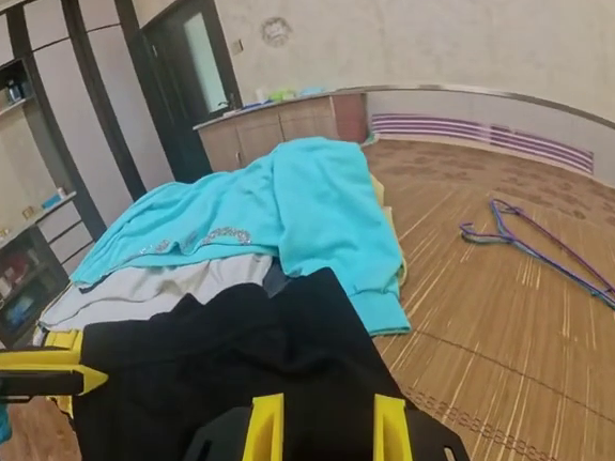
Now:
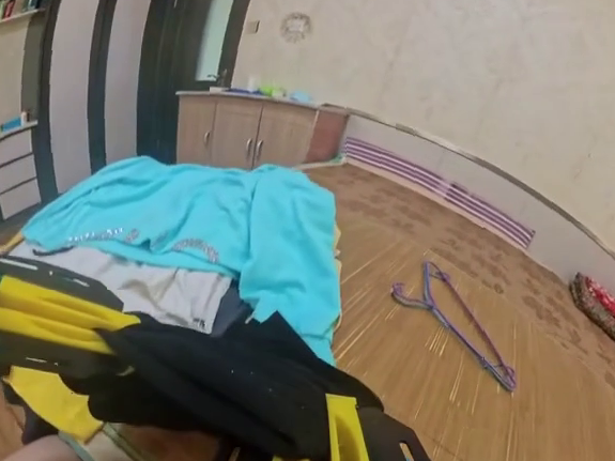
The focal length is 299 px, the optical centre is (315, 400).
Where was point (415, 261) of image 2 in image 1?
[479, 202]
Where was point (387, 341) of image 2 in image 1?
[469, 284]
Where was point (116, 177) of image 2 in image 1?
[145, 206]
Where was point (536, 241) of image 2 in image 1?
[598, 162]
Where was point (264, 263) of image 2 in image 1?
[301, 230]
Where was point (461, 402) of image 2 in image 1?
[577, 338]
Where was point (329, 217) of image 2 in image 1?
[362, 167]
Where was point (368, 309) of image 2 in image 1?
[437, 255]
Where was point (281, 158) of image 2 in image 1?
hidden
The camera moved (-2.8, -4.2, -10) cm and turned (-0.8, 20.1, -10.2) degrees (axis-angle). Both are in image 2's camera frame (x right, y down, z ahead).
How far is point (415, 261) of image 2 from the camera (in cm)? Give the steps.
Match in image 1: (479, 202)
Lens distortion: too large to triangulate
Depth ~ 88.3 cm
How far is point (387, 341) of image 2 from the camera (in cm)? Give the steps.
Match in image 1: (469, 284)
Lens distortion: too large to triangulate
Depth ~ 58.7 cm
